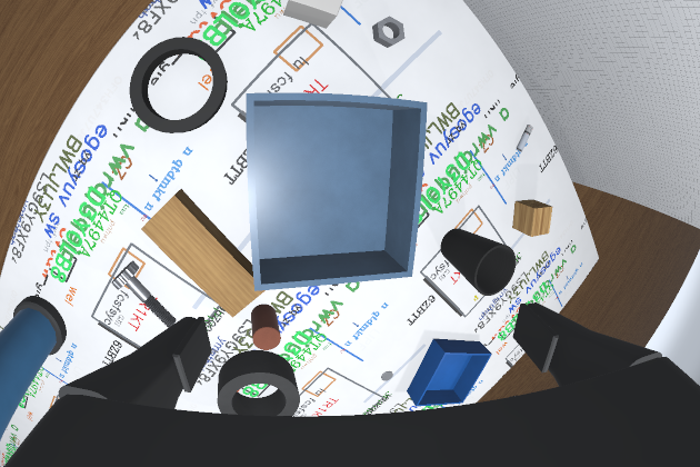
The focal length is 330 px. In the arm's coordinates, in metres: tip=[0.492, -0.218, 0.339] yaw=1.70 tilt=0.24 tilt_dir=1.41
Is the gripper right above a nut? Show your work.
Nut: pixel (393, 27)
Spot straight below the gripper: (277, 179)
Gap right in the picture ~ 0.141 m
Gap up in the picture ~ 0.179 m
Picture right, in the arm's axes = (cos(yaw), sin(yaw)) = (cos(1.70), sin(1.70)) = (-0.129, 0.992)
Picture up, in the arm's axes = (-sin(yaw), cos(yaw)) = (-0.992, -0.129)
Move = gap right * picture right + gap up * picture up = 0.141 * (-0.129, 0.992) + 0.179 * (-0.992, -0.129) = (-0.196, 0.117) m
Target = tip + move = (0.492, -0.218) + (-0.196, 0.117) = (0.296, -0.101) m
Distance to move = sqrt((-0.196)**2 + 0.117**2) = 0.228 m
Lined up (within 0.02 m)? 0.228 >= 0.02, so no
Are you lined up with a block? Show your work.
Block: pixel (203, 252)
Spot straight below the gripper: (277, 179)
Gap right in the picture ~ -0.089 m
Gap up in the picture ~ -0.063 m
Picture right, in the arm's axes = (cos(yaw), sin(yaw)) = (cos(1.70), sin(1.70)) = (-0.129, 0.992)
Picture up, in the arm's axes = (-sin(yaw), cos(yaw)) = (-0.992, -0.129)
Move = gap right * picture right + gap up * picture up = -0.089 * (-0.129, 0.992) + (-0.063) * (-0.992, -0.129) = (0.074, -0.080) m
Target = tip + move = (0.492, -0.218) + (0.074, -0.080) = (0.566, -0.298) m
Distance to move = sqrt(0.074**2 + (-0.080)**2) = 0.109 m
Lined up (within 0.02 m)? 0.109 >= 0.02, so no
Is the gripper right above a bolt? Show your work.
Bolt: pixel (142, 292)
Spot straight below the gripper: (277, 179)
Gap right in the picture ~ -0.176 m
Gap up in the picture ~ -0.107 m
Picture right, in the arm's axes = (cos(yaw), sin(yaw)) = (cos(1.70), sin(1.70)) = (-0.129, 0.992)
Picture up, in the arm's axes = (-sin(yaw), cos(yaw)) = (-0.992, -0.129)
Move = gap right * picture right + gap up * picture up = -0.176 * (-0.129, 0.992) + (-0.107) * (-0.992, -0.129) = (0.129, -0.161) m
Target = tip + move = (0.492, -0.218) + (0.129, -0.161) = (0.621, -0.379) m
Distance to move = sqrt(0.129**2 + (-0.161)**2) = 0.206 m
Lined up (within 0.02 m)? 0.206 >= 0.02, so no
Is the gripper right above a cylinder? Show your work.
Cylinder: pixel (265, 327)
Spot straight below the gripper: (277, 179)
Gap right in the picture ~ -0.034 m
Gap up in the picture ~ -0.156 m
Picture right, in the arm's axes = (cos(yaw), sin(yaw)) = (cos(1.70), sin(1.70)) = (-0.129, 0.992)
Picture up, in the arm's axes = (-sin(yaw), cos(yaw)) = (-0.992, -0.129)
Move = gap right * picture right + gap up * picture up = -0.034 * (-0.129, 0.992) + (-0.156) * (-0.992, -0.129) = (0.159, -0.014) m
Target = tip + move = (0.492, -0.218) + (0.159, -0.014) = (0.651, -0.232) m
Distance to move = sqrt(0.159**2 + (-0.014)**2) = 0.160 m
Lined up (within 0.02 m)? 0.160 >= 0.02, so no
